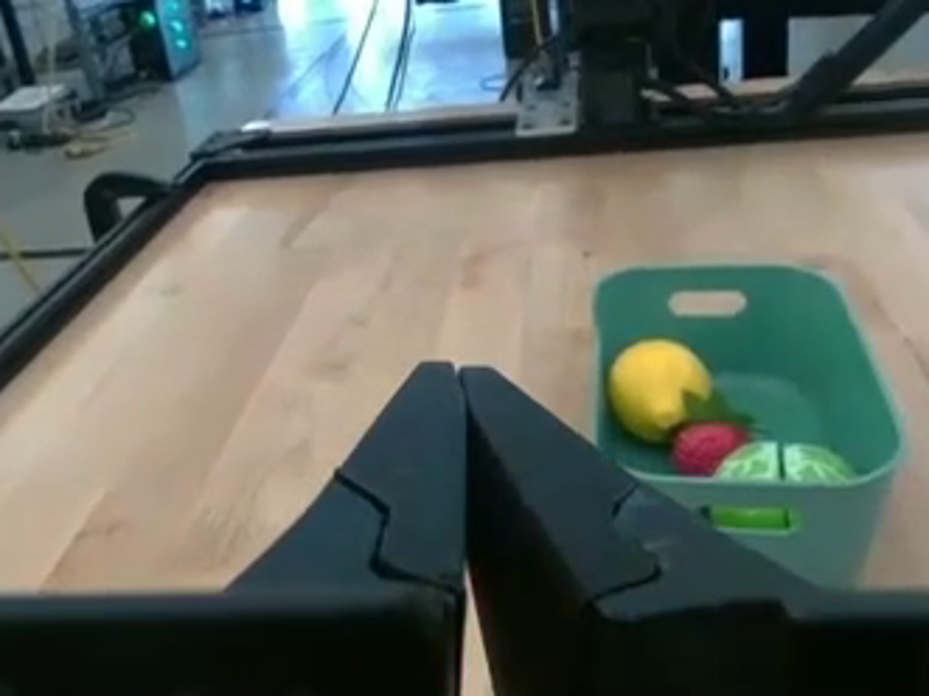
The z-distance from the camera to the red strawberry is 345 millimetres.
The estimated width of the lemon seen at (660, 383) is 42 millimetres.
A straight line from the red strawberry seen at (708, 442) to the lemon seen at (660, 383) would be 33 millimetres long.
